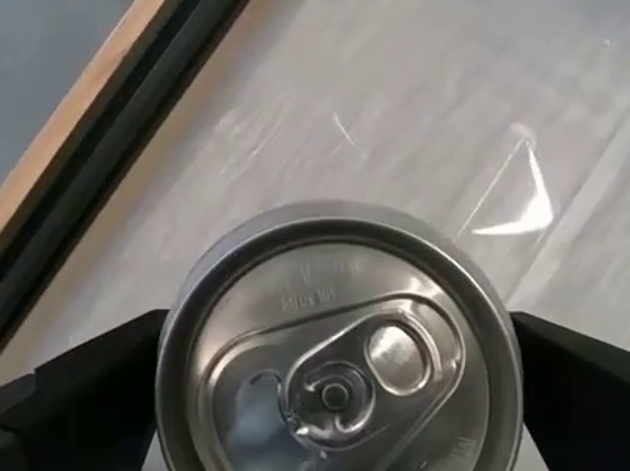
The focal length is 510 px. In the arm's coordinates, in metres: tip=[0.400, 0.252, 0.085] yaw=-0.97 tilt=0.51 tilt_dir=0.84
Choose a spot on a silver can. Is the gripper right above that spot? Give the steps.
Silver can: at (338, 380)
Where the gripper would land: (345, 335)
Gap right in the image ≈ -0.001 m
Gap up in the image ≈ -0.007 m
Image right, in the arm's axes = (cos(yaw), sin(yaw)) = (cos(-0.97), sin(-0.97)) = (0.565, -0.825)
Image up, in the arm's axes = (-sin(yaw), cos(yaw)) = (0.825, 0.565)
Move = gap right × image right + gap up × image up = -0.001 × (0.565, -0.825) + (-0.007) × (0.825, 0.565) = (-0.006, -0.003) m
New position = tip + move = (0.400, 0.252) + (-0.006, -0.003) = (0.394, 0.249) m
Length of the move = √((-0.006)² + (-0.003)²) = 0.007 m
Lined up (within 0.02 m)? 0.007 < 0.02, so yes
